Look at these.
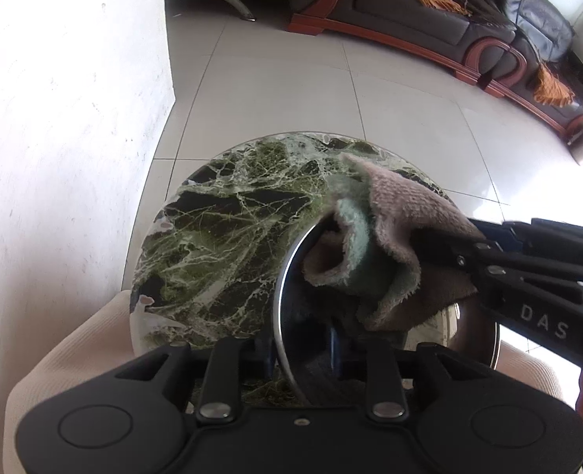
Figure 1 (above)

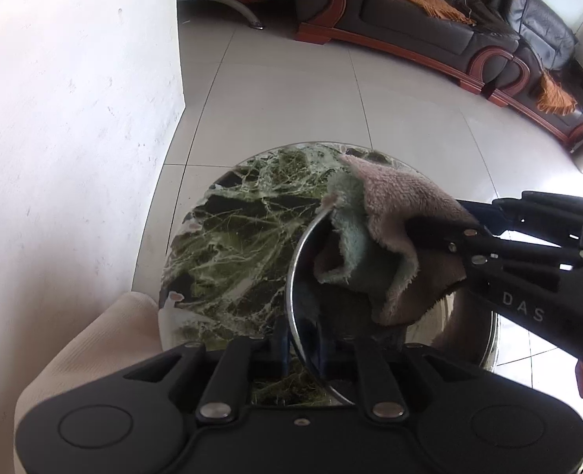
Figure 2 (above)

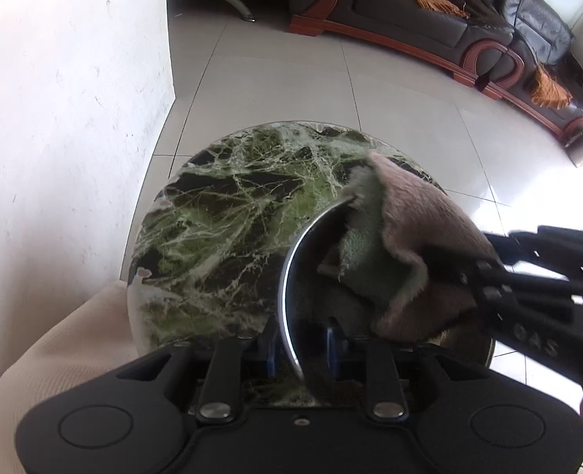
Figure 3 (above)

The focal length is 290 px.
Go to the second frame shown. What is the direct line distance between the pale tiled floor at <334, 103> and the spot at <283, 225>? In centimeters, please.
My estimate is 101.7 cm.
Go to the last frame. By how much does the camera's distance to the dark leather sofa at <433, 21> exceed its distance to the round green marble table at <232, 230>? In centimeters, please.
Around 86.6 cm, I think.
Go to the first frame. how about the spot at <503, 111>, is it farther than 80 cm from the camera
Yes.
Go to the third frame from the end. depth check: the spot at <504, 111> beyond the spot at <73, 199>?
Yes.
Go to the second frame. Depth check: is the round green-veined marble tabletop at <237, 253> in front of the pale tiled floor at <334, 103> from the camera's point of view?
Yes.
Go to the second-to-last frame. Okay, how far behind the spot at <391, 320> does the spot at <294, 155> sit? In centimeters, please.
11.7 cm farther.
